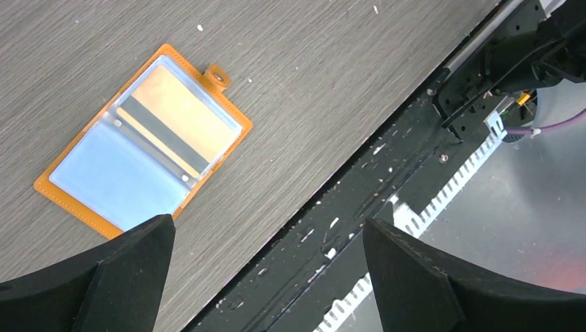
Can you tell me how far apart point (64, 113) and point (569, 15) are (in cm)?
45.2

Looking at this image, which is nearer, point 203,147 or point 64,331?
point 64,331

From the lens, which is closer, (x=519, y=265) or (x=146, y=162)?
(x=146, y=162)

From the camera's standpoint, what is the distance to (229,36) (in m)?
0.320

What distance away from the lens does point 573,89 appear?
0.514 meters

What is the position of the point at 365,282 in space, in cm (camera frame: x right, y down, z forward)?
(8.2, 13.2, 39.9)

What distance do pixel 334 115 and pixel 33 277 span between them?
12.57 inches

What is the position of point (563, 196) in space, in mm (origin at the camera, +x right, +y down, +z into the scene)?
(390, 45, 526)

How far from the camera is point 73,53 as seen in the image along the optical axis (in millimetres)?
271

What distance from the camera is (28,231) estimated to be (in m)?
0.266

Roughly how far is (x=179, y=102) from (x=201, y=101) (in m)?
0.019

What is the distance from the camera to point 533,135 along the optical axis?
489mm

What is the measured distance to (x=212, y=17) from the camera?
0.313m

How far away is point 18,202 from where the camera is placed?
26.2 centimetres

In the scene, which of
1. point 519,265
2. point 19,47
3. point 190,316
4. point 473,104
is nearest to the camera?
point 19,47

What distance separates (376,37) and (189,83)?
0.205 metres

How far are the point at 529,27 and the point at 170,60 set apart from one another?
43.7cm

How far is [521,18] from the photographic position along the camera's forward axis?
1.484ft

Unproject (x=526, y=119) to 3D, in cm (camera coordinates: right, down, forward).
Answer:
(30.7, -6.0, 48.1)

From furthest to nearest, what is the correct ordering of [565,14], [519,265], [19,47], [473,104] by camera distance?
[519,265] → [473,104] → [565,14] → [19,47]

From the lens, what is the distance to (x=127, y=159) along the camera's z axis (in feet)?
0.934

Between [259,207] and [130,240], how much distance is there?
239 mm

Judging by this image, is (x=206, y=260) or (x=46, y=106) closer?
(x=46, y=106)
